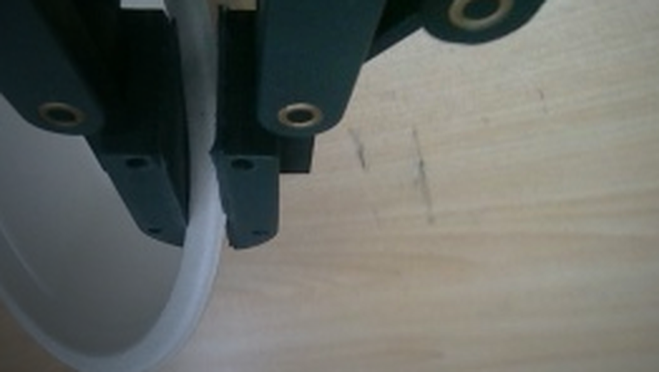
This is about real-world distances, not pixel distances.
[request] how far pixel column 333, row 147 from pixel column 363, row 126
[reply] 1.4 cm
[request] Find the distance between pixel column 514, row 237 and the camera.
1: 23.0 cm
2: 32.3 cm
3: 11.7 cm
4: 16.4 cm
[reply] 1: 23.0 cm
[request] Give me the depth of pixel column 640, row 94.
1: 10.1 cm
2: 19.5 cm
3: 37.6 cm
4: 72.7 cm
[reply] 2: 19.5 cm
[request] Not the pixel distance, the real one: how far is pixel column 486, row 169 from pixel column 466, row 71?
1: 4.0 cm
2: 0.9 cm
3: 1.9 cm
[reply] 1: 4.0 cm
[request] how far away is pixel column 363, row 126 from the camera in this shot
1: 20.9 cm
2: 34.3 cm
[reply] 1: 20.9 cm
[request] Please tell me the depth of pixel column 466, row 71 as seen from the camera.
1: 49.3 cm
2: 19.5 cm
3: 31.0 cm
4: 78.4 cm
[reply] 2: 19.5 cm
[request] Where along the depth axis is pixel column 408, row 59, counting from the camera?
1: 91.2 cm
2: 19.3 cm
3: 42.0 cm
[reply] 2: 19.3 cm
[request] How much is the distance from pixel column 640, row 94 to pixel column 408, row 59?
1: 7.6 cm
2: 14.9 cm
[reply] 1: 7.6 cm
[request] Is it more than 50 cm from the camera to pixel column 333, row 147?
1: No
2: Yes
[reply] 1: No
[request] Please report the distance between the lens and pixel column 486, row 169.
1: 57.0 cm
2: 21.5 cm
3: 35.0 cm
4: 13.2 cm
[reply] 2: 21.5 cm
